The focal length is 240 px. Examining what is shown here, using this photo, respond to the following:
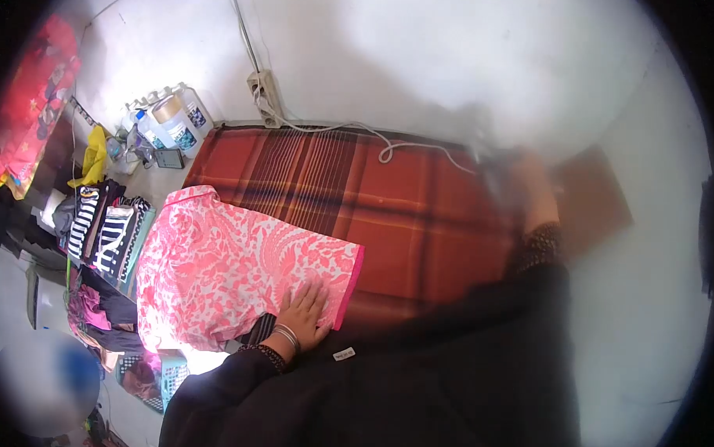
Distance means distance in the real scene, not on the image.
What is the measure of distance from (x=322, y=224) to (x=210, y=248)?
0.289 m

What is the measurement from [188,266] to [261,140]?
417 mm

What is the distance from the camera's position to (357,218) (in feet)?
1.829

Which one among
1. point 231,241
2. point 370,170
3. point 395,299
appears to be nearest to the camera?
point 395,299

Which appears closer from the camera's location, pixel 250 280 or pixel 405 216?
pixel 250 280

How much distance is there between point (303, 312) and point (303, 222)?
208 millimetres

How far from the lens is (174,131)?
53.3 cm

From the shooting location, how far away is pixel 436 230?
53.5cm

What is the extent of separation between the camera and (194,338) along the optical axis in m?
0.369

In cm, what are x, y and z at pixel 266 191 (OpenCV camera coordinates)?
(-23.3, -8.4, 59.2)

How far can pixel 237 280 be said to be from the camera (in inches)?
18.60

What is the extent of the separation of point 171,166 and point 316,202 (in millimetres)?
579

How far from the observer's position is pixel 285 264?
1.671 ft

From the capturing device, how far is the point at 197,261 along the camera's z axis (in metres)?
0.496

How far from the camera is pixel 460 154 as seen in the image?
1.919ft

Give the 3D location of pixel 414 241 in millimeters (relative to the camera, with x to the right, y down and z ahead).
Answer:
(130, 39, 530)

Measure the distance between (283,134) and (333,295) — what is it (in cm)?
48.7

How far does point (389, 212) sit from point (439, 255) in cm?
15.4

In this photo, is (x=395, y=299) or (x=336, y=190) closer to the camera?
(x=395, y=299)

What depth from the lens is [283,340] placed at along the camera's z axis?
39.7 centimetres

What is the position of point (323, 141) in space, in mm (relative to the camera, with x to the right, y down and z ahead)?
(-93, -228, 640)

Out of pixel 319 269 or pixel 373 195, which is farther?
pixel 373 195

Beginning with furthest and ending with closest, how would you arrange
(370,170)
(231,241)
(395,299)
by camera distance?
(370,170) > (231,241) > (395,299)
